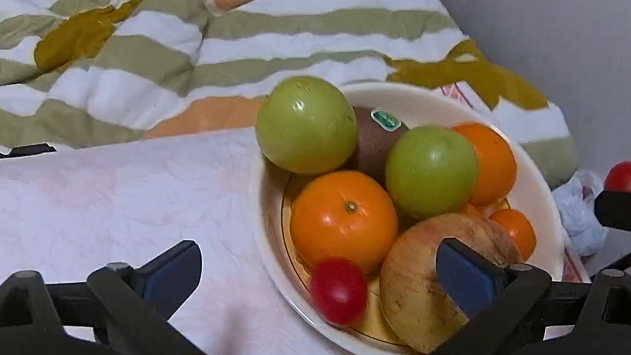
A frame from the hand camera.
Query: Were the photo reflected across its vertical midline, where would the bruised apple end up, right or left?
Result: left
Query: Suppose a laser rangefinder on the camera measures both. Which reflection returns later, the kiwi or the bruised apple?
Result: the kiwi
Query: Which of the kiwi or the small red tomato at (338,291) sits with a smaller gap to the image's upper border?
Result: the kiwi
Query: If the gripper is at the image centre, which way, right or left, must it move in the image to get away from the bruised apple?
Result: left
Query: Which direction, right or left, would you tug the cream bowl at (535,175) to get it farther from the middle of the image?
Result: right
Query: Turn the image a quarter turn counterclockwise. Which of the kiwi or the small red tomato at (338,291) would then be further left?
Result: the kiwi
